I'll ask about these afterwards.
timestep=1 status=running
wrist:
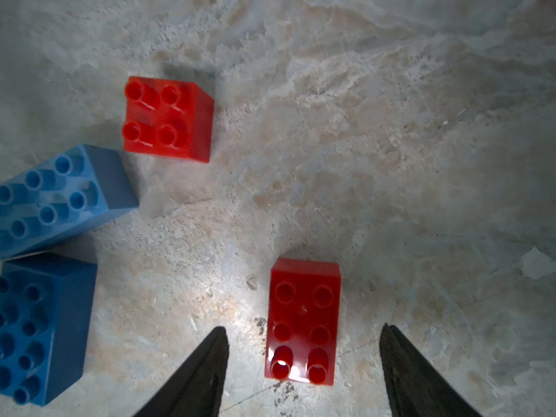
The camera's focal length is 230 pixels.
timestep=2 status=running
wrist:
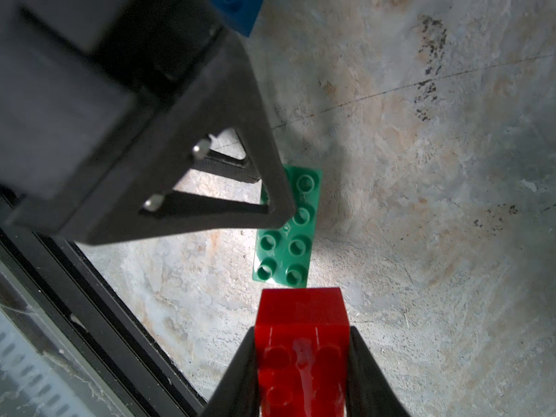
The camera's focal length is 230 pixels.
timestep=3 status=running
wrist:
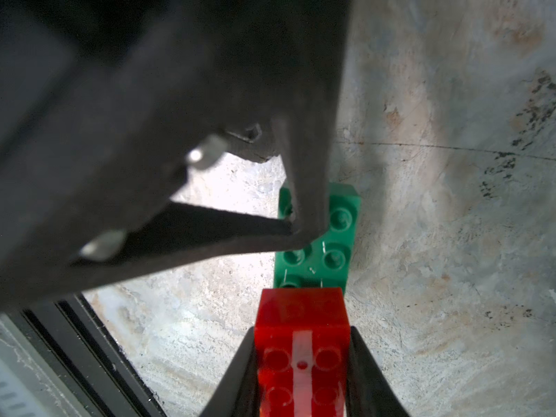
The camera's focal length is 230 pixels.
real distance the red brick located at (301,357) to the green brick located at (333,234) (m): 0.04
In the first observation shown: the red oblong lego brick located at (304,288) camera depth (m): 0.10
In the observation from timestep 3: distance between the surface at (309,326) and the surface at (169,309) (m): 0.12
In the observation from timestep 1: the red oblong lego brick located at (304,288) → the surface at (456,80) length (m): 0.12
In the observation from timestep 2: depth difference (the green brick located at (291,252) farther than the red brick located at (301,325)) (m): 0.05
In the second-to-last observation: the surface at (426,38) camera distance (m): 0.14
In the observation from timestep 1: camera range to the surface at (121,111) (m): 0.13
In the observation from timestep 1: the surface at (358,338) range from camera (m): 0.12
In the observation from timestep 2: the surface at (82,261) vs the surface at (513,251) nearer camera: surface at (513,251)
